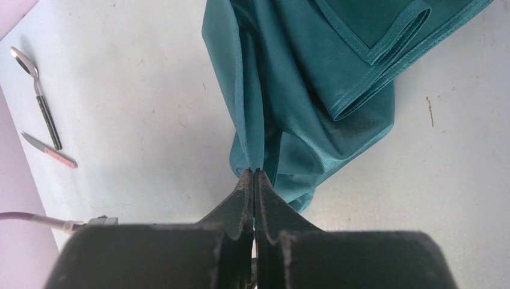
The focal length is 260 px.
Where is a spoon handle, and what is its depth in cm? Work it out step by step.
Position in the image: (41, 99)
Edges: (39, 95), (59, 149)
Span in pixels = sqrt((59 - 39)^2 + (149 - 95)^2) = 58 px
Real span: about 11.5 cm
Depth = focal length * real span / span in pixels = 260 * 11.5 / 58 = 51.6 cm
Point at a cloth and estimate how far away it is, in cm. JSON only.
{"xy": [310, 56], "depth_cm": 21.4}
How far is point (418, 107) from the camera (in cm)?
21.7
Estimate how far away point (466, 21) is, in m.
0.179
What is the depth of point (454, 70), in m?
0.200
